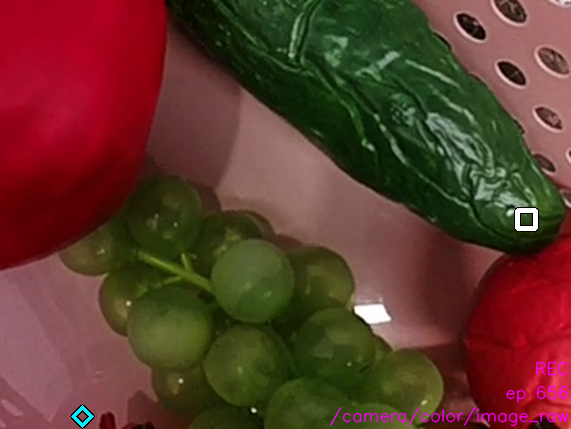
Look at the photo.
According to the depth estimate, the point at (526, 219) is 125 mm from the camera.
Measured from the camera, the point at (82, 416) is 143 mm away.
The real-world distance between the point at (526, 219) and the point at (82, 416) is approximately 126 mm.
